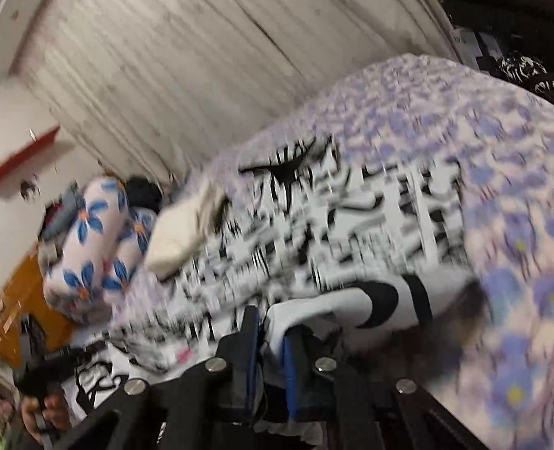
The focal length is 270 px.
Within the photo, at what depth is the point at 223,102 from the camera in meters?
1.39

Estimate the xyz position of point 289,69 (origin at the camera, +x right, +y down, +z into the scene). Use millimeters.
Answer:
(72, -840, 1251)

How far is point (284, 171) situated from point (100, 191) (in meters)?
0.90

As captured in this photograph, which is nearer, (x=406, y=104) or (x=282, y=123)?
(x=406, y=104)

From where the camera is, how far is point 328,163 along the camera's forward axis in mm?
575

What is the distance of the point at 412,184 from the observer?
376 millimetres

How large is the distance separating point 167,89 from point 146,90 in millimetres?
147

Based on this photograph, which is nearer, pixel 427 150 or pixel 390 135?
pixel 427 150

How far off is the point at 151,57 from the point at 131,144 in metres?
0.60

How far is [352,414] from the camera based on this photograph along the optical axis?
0.172 ft

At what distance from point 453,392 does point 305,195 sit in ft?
1.56

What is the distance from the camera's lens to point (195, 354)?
15.91 inches

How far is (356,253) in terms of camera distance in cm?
36.3

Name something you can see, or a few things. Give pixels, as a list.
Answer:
- cover (535,249)

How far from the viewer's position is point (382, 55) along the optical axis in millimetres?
1113

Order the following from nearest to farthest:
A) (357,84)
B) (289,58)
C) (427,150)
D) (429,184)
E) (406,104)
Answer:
(429,184)
(427,150)
(406,104)
(357,84)
(289,58)

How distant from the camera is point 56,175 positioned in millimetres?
1329

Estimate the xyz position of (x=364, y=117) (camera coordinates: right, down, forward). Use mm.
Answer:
(253, -314, 691)
